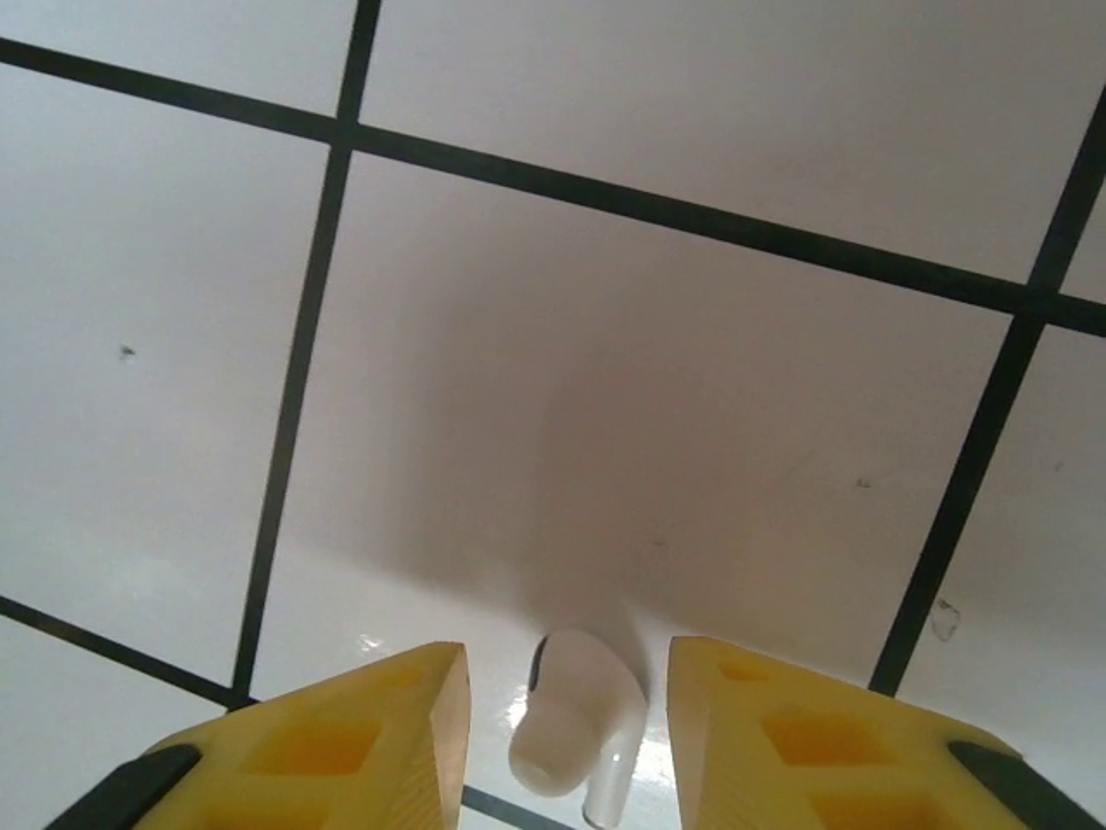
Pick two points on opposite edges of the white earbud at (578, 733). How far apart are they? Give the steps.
Real size ≈ 2.2 cm
Opposite edges: (561, 796), (604, 643)
Apparent size = √((604 - 561)² + (796 - 643)²) = 159 px
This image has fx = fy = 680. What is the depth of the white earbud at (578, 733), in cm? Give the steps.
Distance from the camera = focal length · real size / apparent size = 680 · 2.2 / 159 = 9.4 cm
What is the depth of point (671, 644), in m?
0.096
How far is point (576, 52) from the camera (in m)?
0.094
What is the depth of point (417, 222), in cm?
10.3
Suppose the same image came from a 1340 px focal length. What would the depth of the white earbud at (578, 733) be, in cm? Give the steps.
Distance from the camera = focal length · real size / apparent size = 1340 · 2.2 / 159 = 18.5 cm
